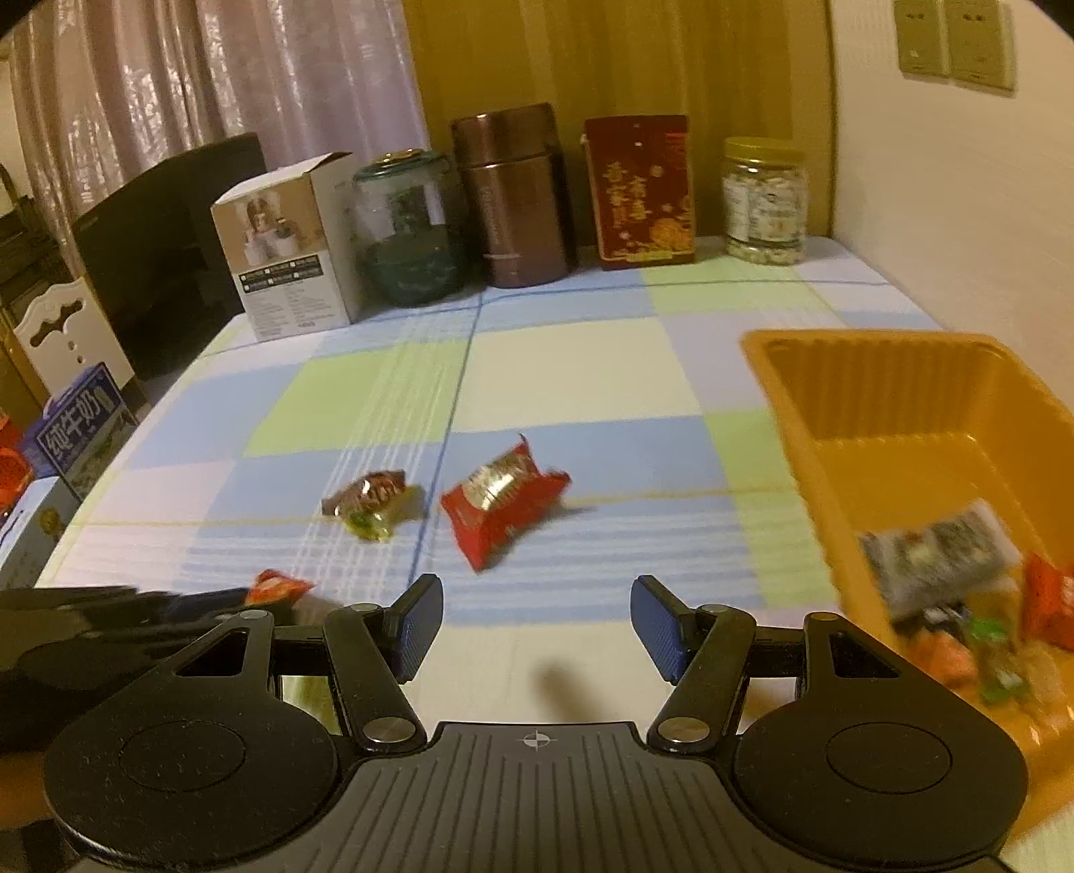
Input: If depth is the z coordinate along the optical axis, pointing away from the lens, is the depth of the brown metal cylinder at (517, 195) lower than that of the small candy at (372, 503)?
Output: No
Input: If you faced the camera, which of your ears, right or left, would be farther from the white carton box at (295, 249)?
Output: Left
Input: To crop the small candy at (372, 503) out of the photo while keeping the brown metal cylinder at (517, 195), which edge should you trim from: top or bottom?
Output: Bottom
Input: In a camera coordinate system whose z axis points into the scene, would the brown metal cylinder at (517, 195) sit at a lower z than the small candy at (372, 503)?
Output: No
